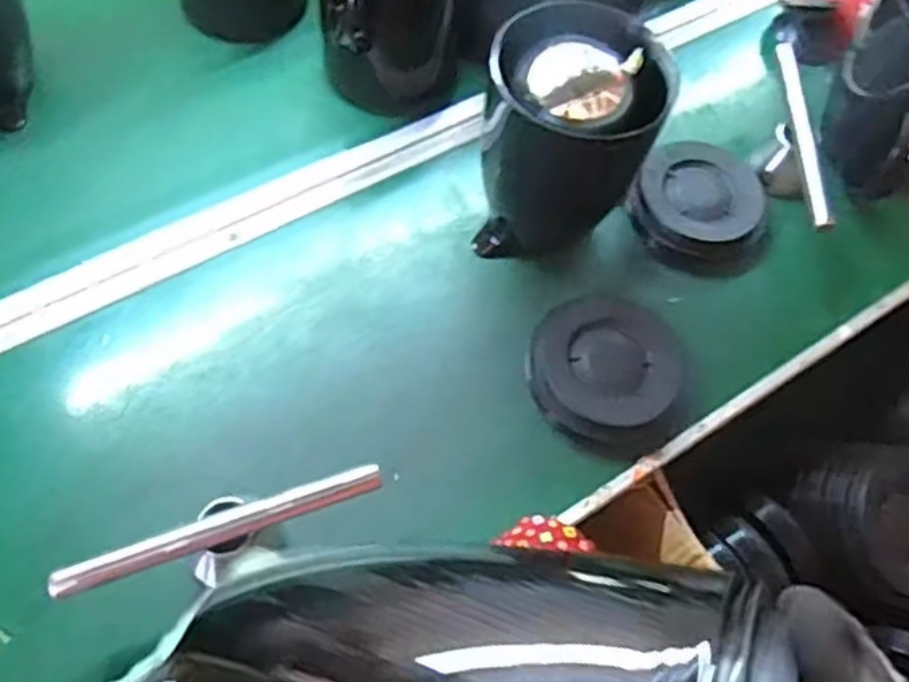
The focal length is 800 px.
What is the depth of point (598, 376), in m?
0.608
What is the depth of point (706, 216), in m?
0.695
